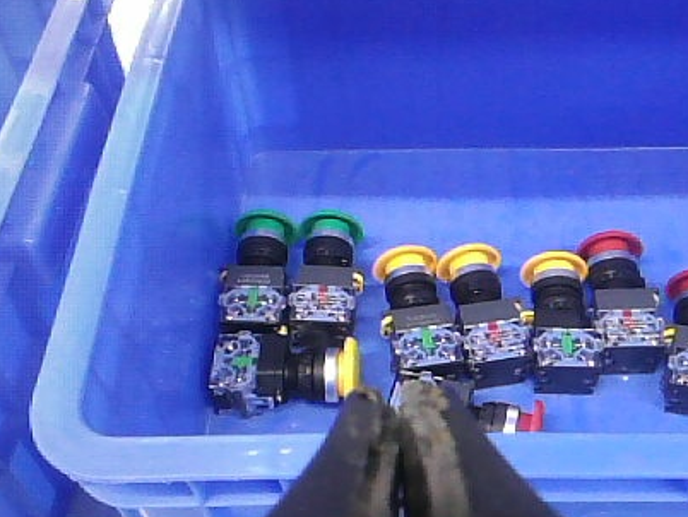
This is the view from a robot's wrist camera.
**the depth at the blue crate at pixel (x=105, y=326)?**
12.0 in

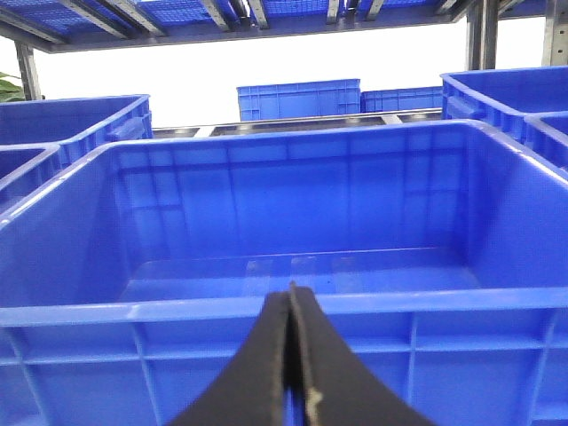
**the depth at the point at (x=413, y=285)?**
19.1 in

